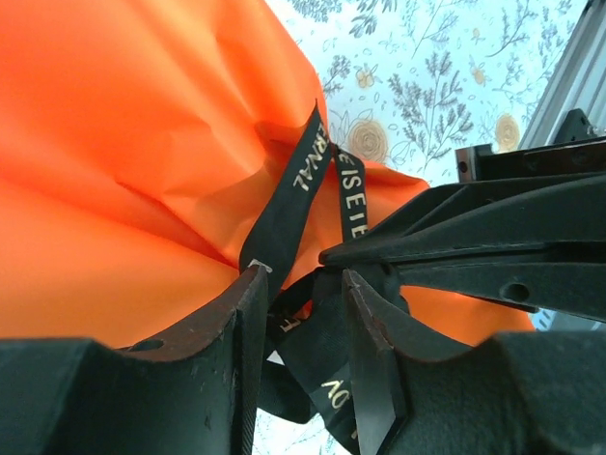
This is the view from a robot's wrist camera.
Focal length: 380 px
1. Tell me how far it is between point 573,63 and the orange paper at 122,140. In m, please. Tell me briefly.
0.515 m
2. What distance separates point 295,294 from the camera in m? Tell me briefly.
0.182 m.
3. Tell me which of point 467,278 and the orange paper at 122,140 is more distant from the lens. Answer in a sentence.
That would be the orange paper at 122,140.
4. Tell me how far into the scene point 374,49 sits, measured from the camera. In m, please. Tell me briefly.
Around 0.307 m.
